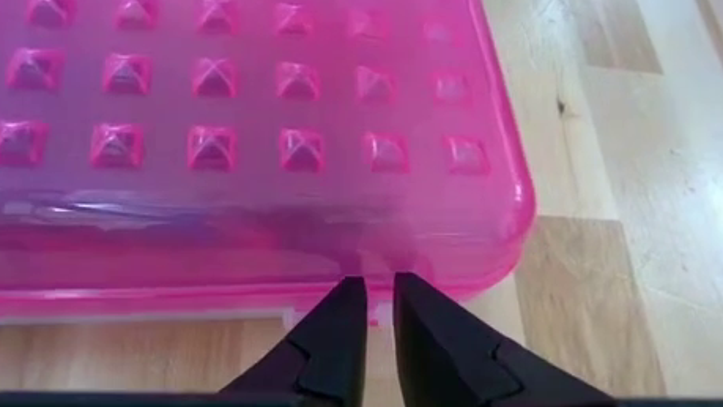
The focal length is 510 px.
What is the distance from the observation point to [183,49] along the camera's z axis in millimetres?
113

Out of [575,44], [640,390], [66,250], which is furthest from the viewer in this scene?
[575,44]

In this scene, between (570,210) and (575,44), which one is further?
(575,44)

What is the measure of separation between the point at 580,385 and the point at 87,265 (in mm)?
90

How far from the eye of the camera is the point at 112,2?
11.5 centimetres

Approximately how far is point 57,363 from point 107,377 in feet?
0.045

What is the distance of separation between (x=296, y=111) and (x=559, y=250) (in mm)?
113

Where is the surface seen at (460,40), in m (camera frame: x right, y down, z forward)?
(0.025, -0.041, 0.131)

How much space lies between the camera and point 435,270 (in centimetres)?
11.4

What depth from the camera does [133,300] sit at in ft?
0.344

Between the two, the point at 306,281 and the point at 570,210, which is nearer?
the point at 306,281

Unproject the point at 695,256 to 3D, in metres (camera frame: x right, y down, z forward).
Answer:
(0.122, 0.019, 0.191)

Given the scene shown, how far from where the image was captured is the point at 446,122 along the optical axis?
119 millimetres

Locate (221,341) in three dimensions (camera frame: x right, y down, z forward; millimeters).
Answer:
(-40, 39, 141)

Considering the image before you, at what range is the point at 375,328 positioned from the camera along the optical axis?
153 mm

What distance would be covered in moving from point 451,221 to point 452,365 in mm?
45

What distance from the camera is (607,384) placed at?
6.34 inches

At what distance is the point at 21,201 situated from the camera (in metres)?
0.092

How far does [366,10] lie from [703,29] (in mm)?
211

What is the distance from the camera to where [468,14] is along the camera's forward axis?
0.445ft

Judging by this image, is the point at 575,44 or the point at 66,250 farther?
the point at 575,44

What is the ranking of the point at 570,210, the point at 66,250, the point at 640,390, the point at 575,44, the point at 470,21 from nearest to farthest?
1. the point at 66,250
2. the point at 470,21
3. the point at 640,390
4. the point at 570,210
5. the point at 575,44

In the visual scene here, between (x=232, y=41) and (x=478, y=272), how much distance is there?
0.077 m
